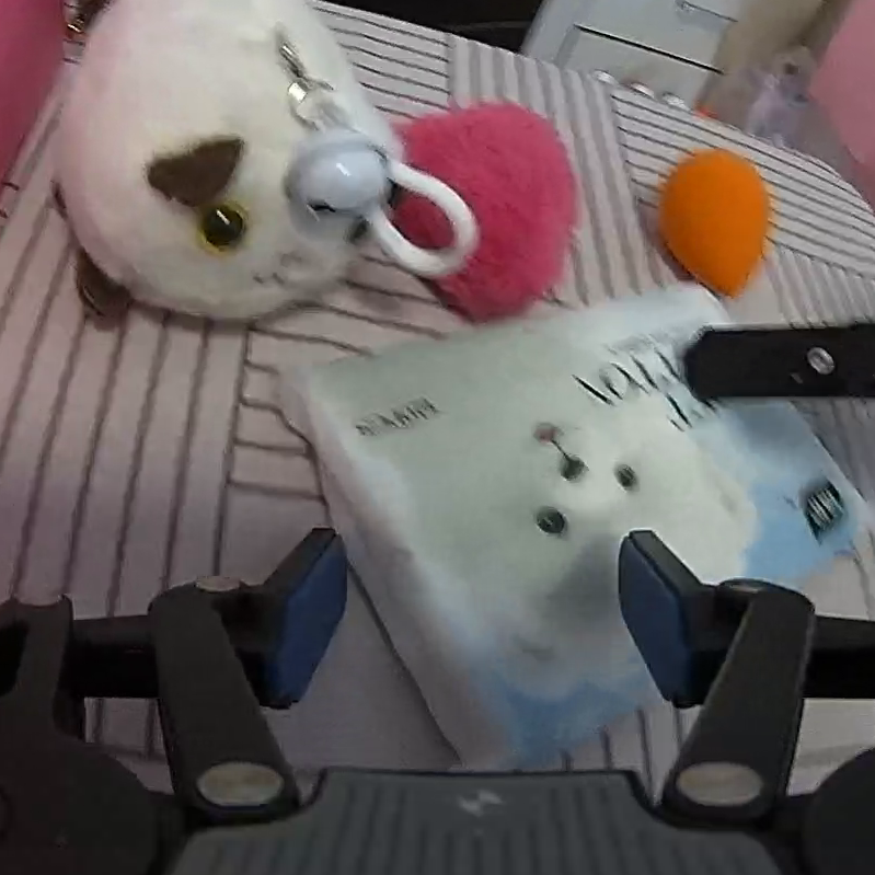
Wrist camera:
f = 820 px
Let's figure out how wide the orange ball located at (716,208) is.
3.8 centimeters.
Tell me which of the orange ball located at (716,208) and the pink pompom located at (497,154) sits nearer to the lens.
The pink pompom.
